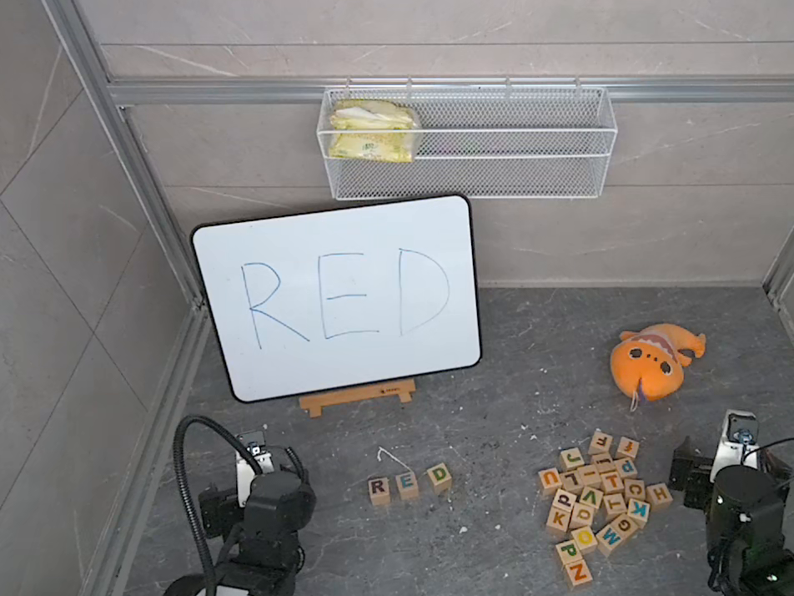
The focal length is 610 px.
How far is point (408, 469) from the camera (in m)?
0.98
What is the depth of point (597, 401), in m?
1.06
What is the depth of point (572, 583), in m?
0.84
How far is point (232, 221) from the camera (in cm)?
88.7
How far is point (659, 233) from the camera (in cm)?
118.0
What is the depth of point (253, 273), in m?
0.91
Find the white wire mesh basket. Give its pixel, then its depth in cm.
(563, 152), 90.1 cm
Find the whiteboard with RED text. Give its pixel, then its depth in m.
(301, 303), 0.946 m
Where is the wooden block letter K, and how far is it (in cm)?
(558, 522), 89.0 cm
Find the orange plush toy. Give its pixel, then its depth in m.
(650, 364), 1.009 m
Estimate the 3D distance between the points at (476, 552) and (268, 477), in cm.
34.8
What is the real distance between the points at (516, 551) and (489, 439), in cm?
18.9
